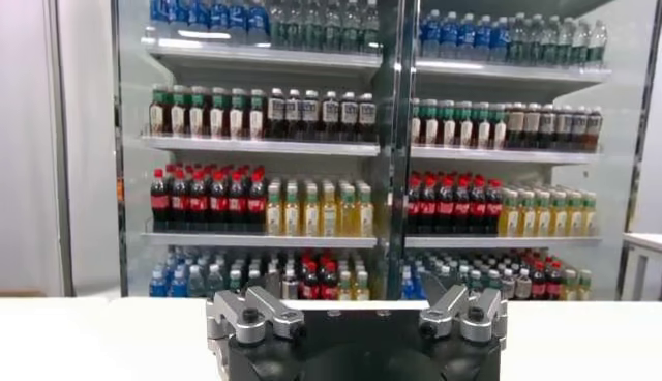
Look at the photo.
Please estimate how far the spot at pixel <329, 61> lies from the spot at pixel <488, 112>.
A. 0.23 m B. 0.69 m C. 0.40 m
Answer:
B
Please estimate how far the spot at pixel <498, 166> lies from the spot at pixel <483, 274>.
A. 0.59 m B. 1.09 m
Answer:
A
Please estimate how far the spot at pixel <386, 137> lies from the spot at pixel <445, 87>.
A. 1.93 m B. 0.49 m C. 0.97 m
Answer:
B
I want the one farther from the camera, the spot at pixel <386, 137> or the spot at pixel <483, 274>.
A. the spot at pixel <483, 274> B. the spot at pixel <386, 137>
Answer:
A
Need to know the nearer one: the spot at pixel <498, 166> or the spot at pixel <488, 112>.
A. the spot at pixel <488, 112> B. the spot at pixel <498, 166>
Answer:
A
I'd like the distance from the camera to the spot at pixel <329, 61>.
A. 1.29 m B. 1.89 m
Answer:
A
